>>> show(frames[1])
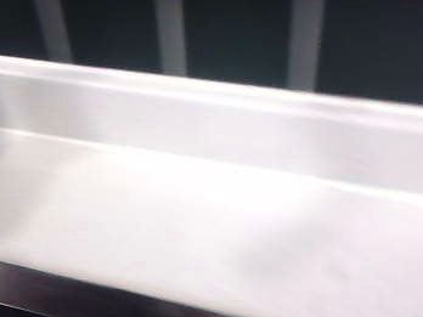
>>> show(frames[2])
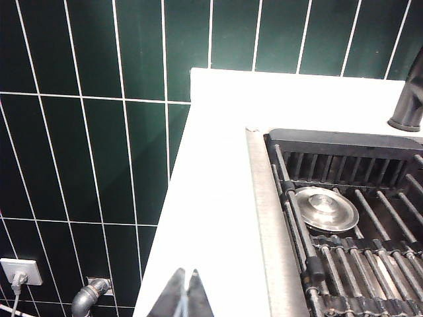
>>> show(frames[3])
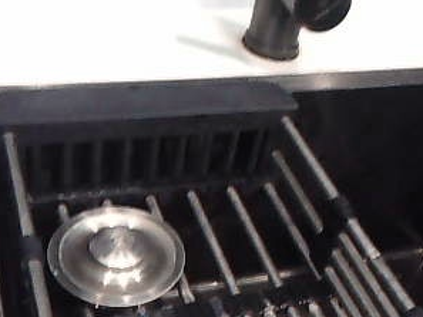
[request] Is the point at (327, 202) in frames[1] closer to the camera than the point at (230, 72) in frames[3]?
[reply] Yes.
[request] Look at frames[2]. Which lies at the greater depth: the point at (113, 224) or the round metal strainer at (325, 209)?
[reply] point at (113, 224)
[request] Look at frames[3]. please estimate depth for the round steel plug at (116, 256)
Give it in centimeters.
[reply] 40.2
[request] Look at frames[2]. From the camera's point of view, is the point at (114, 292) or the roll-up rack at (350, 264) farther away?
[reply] point at (114, 292)
